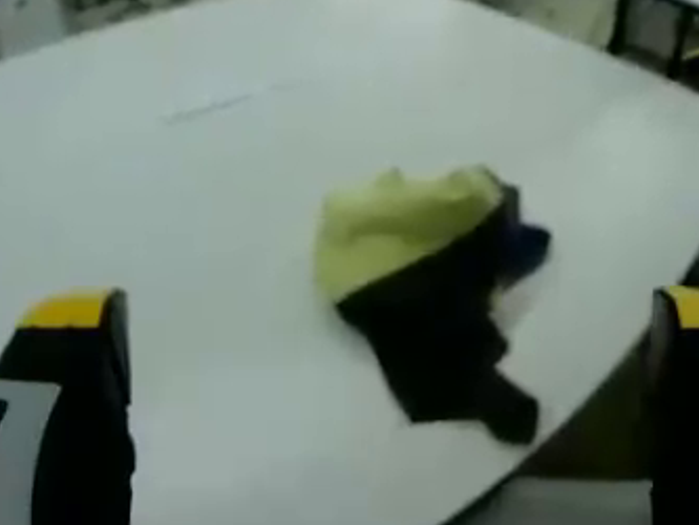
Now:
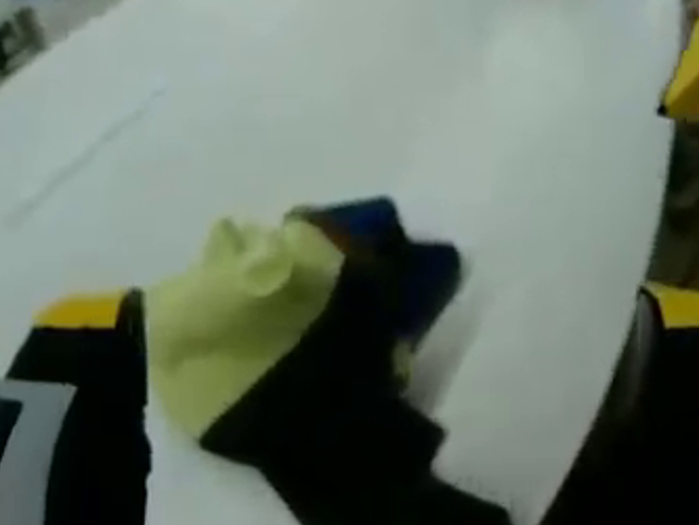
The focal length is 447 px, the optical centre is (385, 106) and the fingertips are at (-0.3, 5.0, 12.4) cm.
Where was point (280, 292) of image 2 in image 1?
[459, 202]
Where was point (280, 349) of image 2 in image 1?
[435, 246]
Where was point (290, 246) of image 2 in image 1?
[470, 178]
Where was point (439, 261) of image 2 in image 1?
[538, 240]
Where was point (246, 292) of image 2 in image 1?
[437, 197]
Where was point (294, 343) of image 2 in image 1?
[446, 244]
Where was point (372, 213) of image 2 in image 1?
[507, 192]
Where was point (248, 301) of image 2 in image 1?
[437, 201]
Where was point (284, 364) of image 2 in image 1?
[433, 257]
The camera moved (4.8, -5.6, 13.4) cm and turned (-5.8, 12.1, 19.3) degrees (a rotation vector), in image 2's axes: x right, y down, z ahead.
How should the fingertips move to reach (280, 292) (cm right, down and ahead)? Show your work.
Match in image 1: (459, 202)
Lens distortion: too large to triangulate
Estimated depth ≈ 18.0 cm
Right of the camera ≈ -4.6 cm
Down from the camera ≈ 8.2 cm
Offset = (right, down, depth) − fingertips = (-4.6, 8.2, 18.0) − (-0.3, 5.0, 12.4) = (-4.3, 3.2, 5.6) cm
Between the fingers? no
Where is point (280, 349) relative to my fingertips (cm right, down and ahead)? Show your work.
Match in image 1: (435, 246)
Lens distortion: too large to triangulate
Estimated depth ≈ 18.7 cm
Right of the camera ≈ -5.0 cm
Down from the camera ≈ 11.7 cm
Offset = (right, down, depth) − fingertips = (-5.0, 11.7, 18.7) − (-0.3, 5.0, 12.4) = (-4.7, 6.7, 6.3) cm
Between the fingers? no
